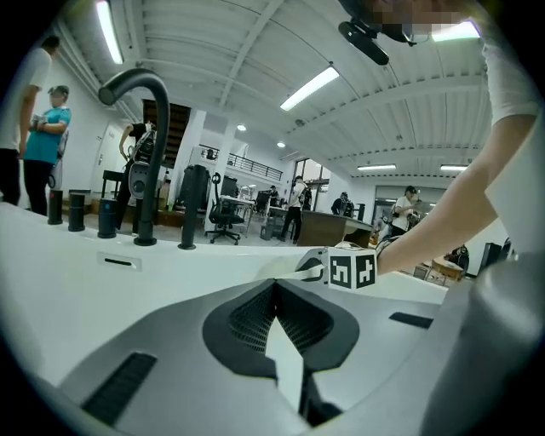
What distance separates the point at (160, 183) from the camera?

About 6.0 feet

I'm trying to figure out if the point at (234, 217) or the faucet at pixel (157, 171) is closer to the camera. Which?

The faucet at pixel (157, 171)

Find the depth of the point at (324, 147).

About 11.1 feet

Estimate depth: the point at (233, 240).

About 7.1 feet

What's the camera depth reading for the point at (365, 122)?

About 6.2 feet

